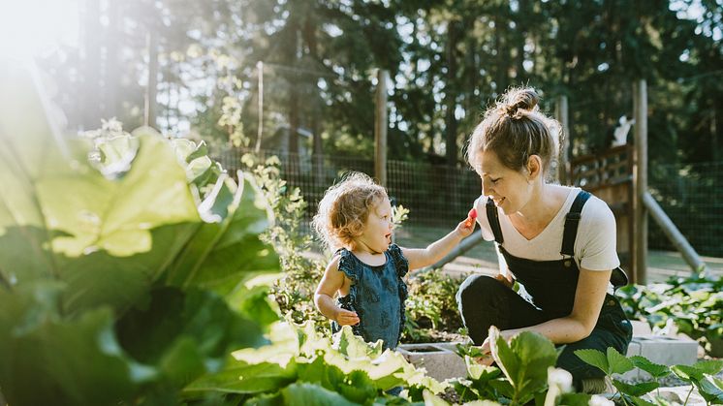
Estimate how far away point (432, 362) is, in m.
2.965
